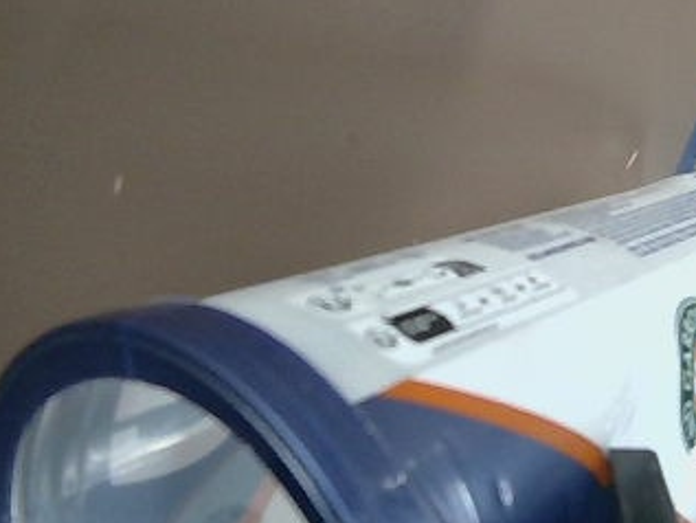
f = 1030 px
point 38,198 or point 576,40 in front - Point 38,198.
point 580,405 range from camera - 6.2 inches.
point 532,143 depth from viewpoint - 9.9 inches.
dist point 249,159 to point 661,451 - 3.6 inches.
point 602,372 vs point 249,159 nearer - Point 602,372.
